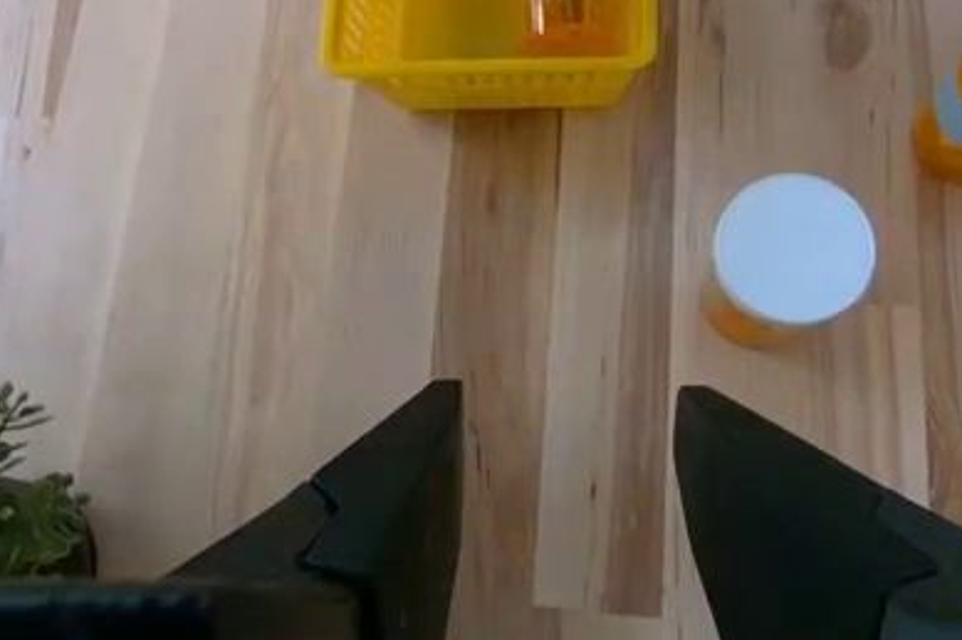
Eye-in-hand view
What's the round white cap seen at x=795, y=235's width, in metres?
My estimate is 0.04 metres.
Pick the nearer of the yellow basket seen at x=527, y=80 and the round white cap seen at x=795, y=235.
It looks like the round white cap is nearer.
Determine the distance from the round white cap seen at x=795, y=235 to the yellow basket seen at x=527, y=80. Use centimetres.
About 11 centimetres.
